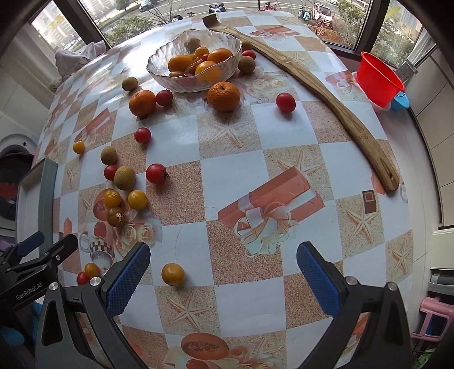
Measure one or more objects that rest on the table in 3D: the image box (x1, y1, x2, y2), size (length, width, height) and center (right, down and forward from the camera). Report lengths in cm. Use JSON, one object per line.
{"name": "red cherry tomato", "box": [276, 93, 296, 113], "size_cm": [2.0, 2.0, 2.0], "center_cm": [6.8, -9.2, 17.9]}
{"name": "red cherry tomato", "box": [146, 163, 169, 184], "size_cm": [2.2, 2.0, 1.8], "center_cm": [-7.1, -1.0, 17.2]}
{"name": "red cherry tomato", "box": [134, 127, 152, 143], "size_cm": [1.8, 1.6, 1.6], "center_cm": [-10.0, -5.9, 19.0]}

